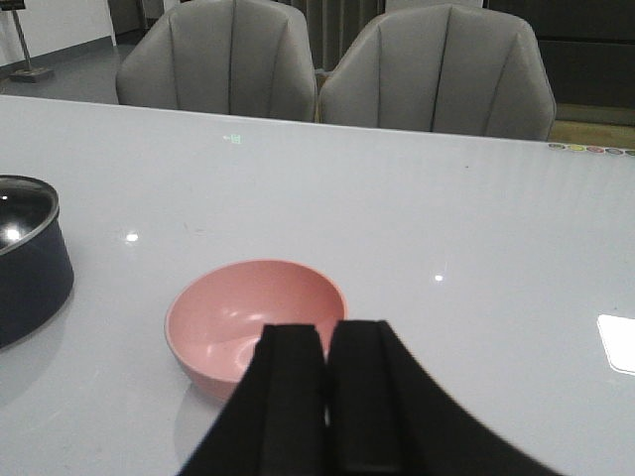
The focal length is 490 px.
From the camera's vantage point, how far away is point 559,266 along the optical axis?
519 mm

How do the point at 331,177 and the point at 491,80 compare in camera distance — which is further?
the point at 491,80

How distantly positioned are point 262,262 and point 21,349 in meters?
0.215

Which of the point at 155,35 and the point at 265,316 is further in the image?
the point at 155,35

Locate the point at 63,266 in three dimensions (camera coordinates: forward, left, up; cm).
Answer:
(42.9, 21.9, -3.5)

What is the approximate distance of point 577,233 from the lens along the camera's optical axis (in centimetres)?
57.4

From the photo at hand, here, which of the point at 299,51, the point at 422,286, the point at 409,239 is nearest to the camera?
the point at 422,286

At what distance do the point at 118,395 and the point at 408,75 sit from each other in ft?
3.033

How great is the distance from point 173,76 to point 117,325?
89.2 centimetres

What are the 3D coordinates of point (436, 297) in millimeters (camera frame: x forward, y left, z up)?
(476, -118, -68)

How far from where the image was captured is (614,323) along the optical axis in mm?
446

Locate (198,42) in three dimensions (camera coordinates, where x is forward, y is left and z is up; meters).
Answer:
(1.180, 0.278, 0.443)

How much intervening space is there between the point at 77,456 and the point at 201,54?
1.035 metres

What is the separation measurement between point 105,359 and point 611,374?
1.346 feet

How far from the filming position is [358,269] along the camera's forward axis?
514 millimetres

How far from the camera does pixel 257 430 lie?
8.0 cm

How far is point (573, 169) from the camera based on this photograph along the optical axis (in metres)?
0.720

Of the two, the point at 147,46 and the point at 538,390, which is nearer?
the point at 538,390

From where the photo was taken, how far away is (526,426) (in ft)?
1.156

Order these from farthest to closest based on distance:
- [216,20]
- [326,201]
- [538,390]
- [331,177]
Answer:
[216,20] → [331,177] → [326,201] → [538,390]

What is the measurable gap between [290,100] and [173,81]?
31.2 centimetres

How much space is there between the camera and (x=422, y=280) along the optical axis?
49.8 centimetres

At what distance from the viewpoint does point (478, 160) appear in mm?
749
